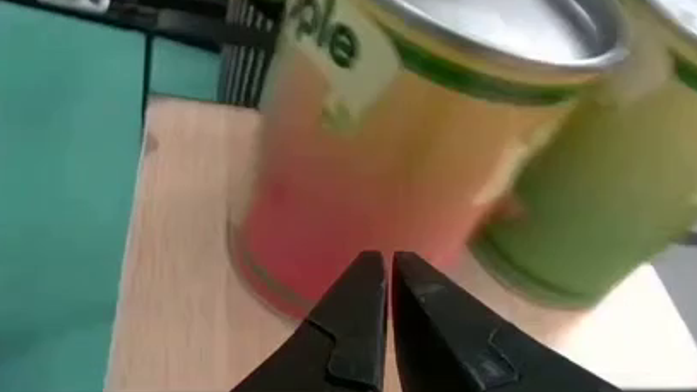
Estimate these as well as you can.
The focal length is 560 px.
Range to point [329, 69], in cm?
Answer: Approx. 10.9 centimetres.
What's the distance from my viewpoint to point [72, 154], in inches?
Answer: Approx. 13.8 inches.
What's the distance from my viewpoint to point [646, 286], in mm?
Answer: Approx. 214 millimetres.
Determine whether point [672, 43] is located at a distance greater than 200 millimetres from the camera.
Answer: No.
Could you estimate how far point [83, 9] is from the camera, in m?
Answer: Approx. 0.426 metres.
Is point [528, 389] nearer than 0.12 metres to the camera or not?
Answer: Yes.
